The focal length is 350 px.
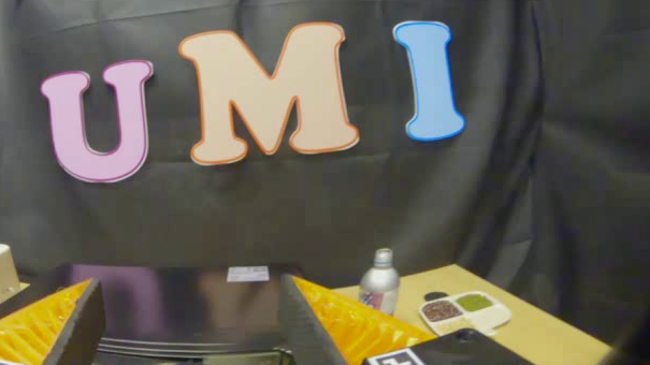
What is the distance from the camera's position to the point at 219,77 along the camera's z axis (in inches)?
25.56

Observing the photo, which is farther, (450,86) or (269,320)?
(450,86)

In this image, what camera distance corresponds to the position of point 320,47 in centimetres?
68.9

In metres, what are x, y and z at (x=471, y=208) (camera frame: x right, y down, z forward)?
(0.373, 0.082, 0.825)

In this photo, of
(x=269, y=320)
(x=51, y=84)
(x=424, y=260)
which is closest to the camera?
(x=269, y=320)

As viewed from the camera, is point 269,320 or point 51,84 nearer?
point 269,320

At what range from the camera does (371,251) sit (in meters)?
0.779

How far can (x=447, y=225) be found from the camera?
0.817 metres

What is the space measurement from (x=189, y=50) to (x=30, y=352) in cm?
70.4

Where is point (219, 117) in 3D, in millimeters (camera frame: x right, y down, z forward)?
(-205, -147, 660)

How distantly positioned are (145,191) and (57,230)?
264mm

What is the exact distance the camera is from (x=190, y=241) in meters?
0.688

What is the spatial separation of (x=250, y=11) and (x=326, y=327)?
73.4 centimetres

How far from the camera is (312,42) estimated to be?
0.684 metres

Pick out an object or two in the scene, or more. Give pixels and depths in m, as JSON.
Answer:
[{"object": "white divided dish", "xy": [464, 311], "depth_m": 0.583}, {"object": "toaster oven", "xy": [185, 354], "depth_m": 0.228}, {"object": "silver bottle", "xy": [378, 281], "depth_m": 0.507}]

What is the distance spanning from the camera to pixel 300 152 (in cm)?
70.6

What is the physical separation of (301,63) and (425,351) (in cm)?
68.5

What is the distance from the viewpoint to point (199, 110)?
65.4 cm
